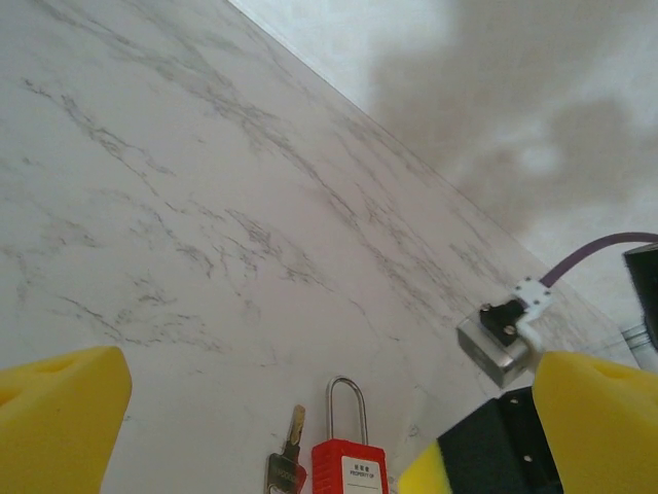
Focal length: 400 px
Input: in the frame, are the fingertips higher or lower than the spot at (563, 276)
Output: lower
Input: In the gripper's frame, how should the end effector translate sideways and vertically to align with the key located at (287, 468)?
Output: left: 23 millimetres and down: 130 millimetres
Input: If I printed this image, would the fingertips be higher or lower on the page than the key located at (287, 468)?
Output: higher
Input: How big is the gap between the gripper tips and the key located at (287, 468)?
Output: 142 millimetres
